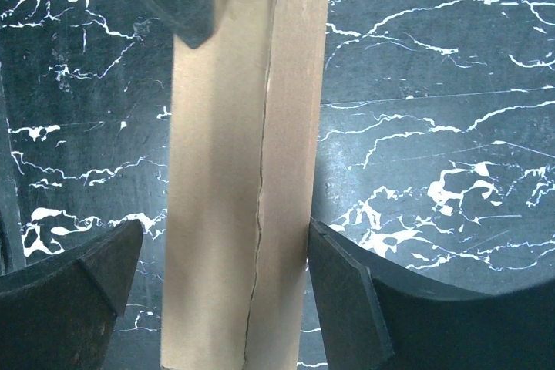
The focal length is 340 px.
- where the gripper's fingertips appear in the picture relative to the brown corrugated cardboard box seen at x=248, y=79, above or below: below
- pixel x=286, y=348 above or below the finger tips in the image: below
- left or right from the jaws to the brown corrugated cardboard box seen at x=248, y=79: right
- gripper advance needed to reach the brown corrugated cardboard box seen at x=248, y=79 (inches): 1
